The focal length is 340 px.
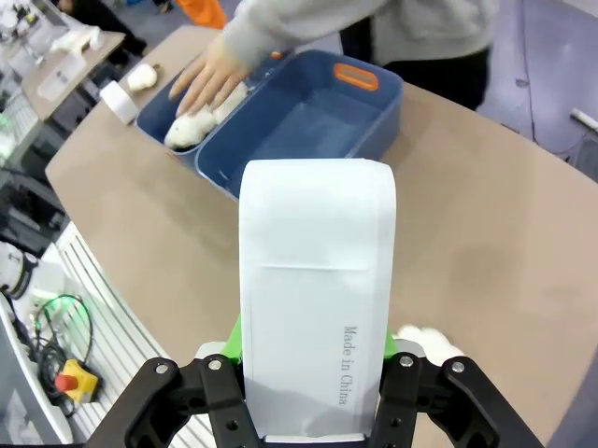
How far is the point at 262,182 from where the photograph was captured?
0.321 feet

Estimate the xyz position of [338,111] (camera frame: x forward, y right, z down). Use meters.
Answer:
(0.539, 0.065, -0.199)

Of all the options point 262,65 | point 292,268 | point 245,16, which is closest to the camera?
point 292,268

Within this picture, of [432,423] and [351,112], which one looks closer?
[432,423]

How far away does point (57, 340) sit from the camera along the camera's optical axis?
667 millimetres

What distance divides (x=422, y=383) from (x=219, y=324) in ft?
1.284

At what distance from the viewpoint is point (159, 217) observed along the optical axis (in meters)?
0.556

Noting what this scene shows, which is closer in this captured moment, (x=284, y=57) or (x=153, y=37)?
(x=284, y=57)

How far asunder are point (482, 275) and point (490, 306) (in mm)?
41

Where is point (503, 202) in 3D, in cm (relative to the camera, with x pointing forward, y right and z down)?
(41.8, 28.7, -4.0)

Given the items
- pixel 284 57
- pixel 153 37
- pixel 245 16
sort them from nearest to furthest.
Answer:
pixel 245 16 < pixel 284 57 < pixel 153 37

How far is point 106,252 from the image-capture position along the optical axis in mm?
559

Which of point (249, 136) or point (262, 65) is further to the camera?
point (262, 65)

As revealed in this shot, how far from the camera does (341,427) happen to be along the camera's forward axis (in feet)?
0.331

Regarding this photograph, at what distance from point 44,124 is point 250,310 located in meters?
1.860

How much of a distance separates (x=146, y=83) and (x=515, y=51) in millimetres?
1881

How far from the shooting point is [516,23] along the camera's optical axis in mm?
1544

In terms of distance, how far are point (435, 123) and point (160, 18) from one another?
362.5cm

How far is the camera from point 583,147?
2.845 feet

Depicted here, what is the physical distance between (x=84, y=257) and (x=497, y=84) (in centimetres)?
187.8

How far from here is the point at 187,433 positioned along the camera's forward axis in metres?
0.526

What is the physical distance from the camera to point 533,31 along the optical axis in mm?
1485

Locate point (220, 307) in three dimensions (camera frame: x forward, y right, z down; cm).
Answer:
(46.0, -11.3, 10.9)
